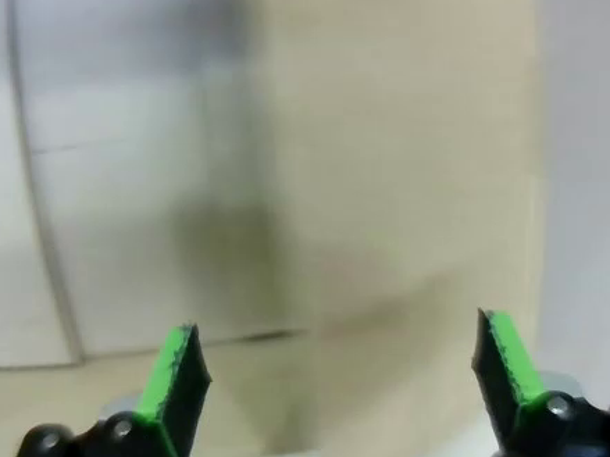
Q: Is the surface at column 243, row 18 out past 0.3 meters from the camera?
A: no
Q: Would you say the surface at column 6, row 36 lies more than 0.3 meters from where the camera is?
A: no
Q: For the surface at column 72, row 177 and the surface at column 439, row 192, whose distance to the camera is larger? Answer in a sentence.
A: The surface at column 72, row 177 is farther.
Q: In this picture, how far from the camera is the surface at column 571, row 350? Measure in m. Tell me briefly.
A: Roughly 0.359 meters from the viewpoint.
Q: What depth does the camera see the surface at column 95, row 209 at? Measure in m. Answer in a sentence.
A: It's roughly 0.257 meters from the lens.
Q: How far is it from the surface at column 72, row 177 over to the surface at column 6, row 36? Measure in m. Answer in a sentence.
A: My estimate is 0.085 meters.
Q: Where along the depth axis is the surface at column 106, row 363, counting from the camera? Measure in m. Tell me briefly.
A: 0.278 meters, roughly.
